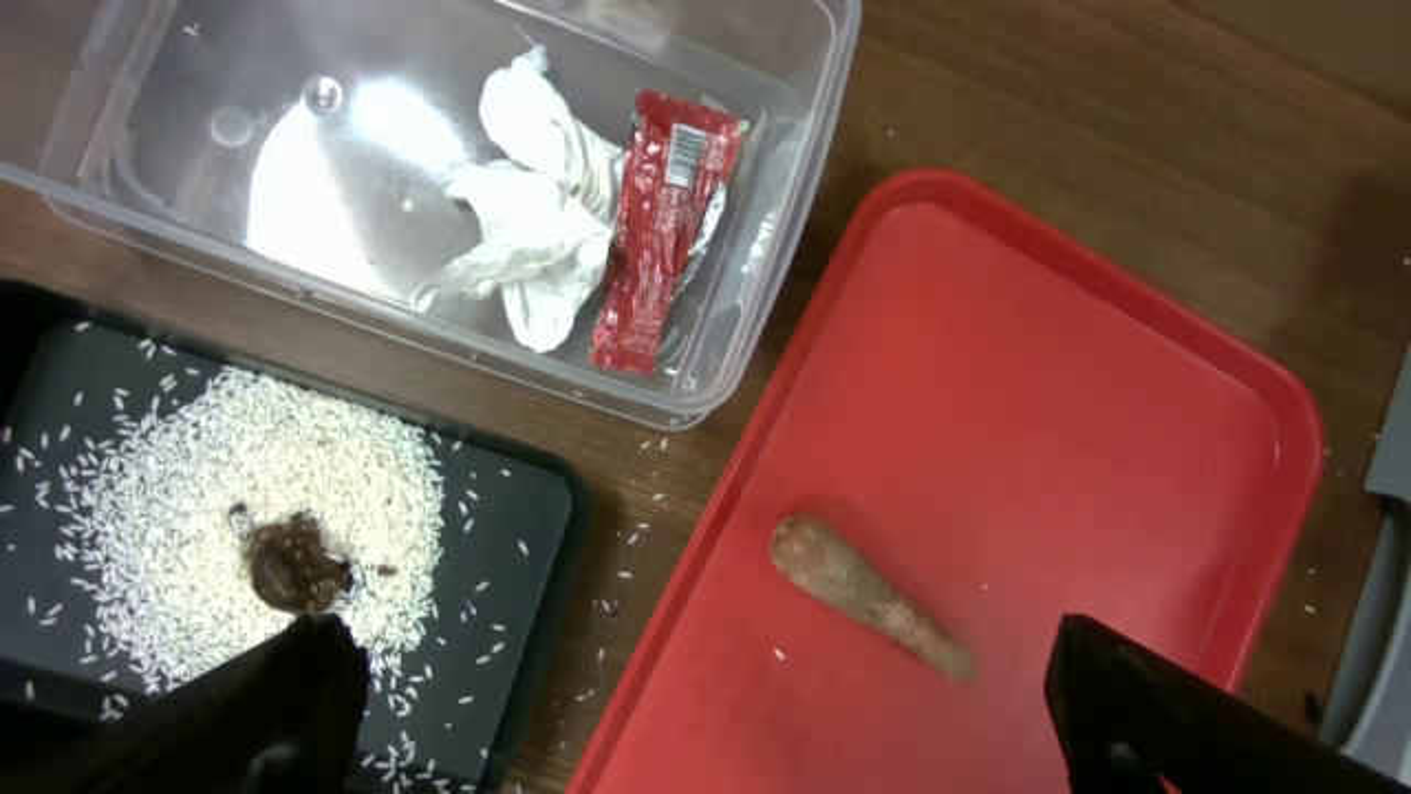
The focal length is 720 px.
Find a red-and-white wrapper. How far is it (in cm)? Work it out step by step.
Location: (666, 210)
Edge pixels: (641, 374), (691, 103)
Size in the image = sqrt((691 - 641)^2 + (374 - 103)^2) = 276 px
Actual size: about 13.4 cm
Distance = focal length * actual size / size in the image = 720 * 13.4 / 276 = 35.0 cm
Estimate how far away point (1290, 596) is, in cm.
40.1
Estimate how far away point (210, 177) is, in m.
0.33
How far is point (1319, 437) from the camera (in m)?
0.39
